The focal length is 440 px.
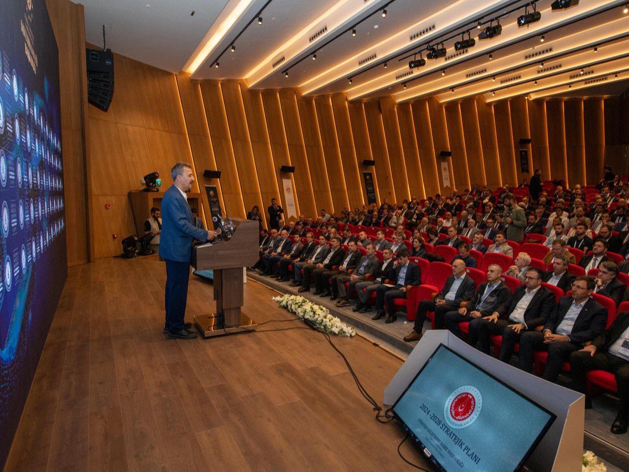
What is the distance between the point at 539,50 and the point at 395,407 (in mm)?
11569

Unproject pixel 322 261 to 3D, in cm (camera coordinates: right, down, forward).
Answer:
(13, 40, 703)

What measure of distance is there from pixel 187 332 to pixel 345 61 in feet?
31.1

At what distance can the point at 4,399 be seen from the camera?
2.13 meters

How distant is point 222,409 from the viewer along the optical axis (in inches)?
106

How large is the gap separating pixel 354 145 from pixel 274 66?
502cm

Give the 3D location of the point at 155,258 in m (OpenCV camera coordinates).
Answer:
(-3.29, 0.47, 9.30)

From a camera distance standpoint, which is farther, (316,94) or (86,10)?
(316,94)

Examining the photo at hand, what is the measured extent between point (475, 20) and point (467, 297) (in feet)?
20.1

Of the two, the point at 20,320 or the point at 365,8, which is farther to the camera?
the point at 365,8

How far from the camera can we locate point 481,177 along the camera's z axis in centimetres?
1747

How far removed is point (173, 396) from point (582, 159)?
797 inches

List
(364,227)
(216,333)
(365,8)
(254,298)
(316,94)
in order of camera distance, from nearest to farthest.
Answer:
(216,333), (254,298), (365,8), (364,227), (316,94)

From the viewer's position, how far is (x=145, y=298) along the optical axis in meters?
5.60

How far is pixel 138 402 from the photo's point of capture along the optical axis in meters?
2.78

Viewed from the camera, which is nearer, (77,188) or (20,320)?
(20,320)

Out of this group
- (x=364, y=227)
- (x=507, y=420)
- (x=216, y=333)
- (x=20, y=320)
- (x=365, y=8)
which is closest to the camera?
(x=507, y=420)

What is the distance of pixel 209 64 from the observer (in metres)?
10.7

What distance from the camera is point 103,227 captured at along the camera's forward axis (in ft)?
31.3

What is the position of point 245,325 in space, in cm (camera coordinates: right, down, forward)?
(-64, 84, 416)

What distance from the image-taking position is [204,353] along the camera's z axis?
140 inches

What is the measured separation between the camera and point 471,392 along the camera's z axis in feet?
6.51

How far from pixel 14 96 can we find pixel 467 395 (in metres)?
3.04
